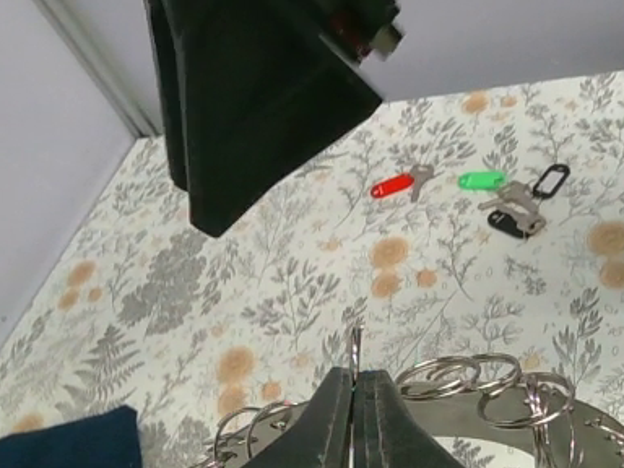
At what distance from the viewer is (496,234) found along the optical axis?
57.6cm

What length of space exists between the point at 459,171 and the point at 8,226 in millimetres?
553

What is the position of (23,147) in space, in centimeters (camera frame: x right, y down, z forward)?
(-36.3, -10.7, 84.4)

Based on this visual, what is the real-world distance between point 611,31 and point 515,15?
10.7 cm

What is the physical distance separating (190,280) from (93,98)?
0.39m

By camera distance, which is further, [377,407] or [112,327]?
[112,327]

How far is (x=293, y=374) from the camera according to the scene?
559 mm

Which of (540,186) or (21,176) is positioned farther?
(21,176)

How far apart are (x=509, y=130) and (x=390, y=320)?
0.26 metres

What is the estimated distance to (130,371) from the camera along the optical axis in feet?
2.11

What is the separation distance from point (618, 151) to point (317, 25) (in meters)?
0.49

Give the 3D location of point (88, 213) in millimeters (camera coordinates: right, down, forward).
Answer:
(-301, -25, 891)

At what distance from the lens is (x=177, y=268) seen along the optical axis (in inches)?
28.72

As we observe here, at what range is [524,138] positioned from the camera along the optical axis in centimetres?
65.0

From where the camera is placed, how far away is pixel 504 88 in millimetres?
720

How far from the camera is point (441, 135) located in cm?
70.7

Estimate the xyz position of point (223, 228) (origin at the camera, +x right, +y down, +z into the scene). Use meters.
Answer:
(-0.031, -0.001, 0.230)

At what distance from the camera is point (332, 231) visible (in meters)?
0.67

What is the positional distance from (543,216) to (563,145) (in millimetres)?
98

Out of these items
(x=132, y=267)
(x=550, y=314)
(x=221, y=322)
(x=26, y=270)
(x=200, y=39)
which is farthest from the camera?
(x=26, y=270)

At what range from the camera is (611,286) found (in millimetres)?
489

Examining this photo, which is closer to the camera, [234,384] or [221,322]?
[234,384]

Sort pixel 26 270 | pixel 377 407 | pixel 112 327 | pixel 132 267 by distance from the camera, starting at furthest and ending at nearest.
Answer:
pixel 26 270 > pixel 132 267 > pixel 112 327 > pixel 377 407
